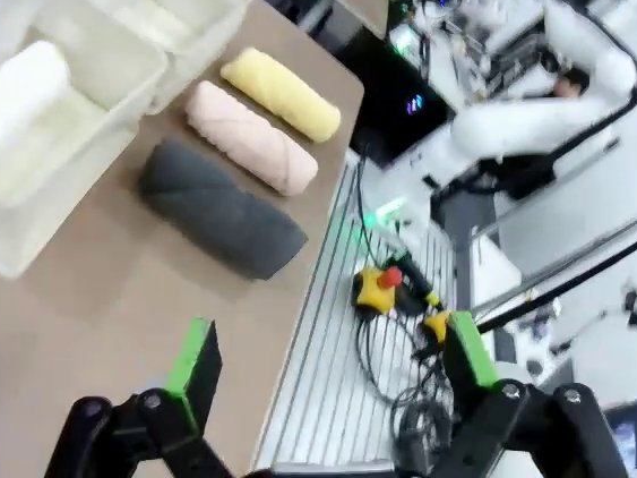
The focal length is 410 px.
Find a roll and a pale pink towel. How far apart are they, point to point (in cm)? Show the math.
Roll: at (252, 73), depth ≈ 66.8 cm
Pale pink towel: at (222, 120), depth ≈ 55.9 cm
Difference in the image plane ≈ 11.1 cm
Depth difference = 66.8 − 55.9 = 10.9 cm
Distance = √(difference in the image plane² + depth difference²) = √(11.1² + 10.9²) = 15.6 cm
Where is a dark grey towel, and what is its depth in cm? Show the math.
Location: (230, 222)
Edge pixels: (147, 163), (287, 262)
Apparent size = √((287 − 147)² + (262 − 163)²) = 171 px
Actual size ≈ 20.6 cm
Distance from the camera = focal length × actual size / apparent size = 410 × 20.6 / 171 = 49.4 cm
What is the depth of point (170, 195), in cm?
45.0
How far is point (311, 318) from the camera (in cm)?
75.2
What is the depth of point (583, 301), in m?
2.01
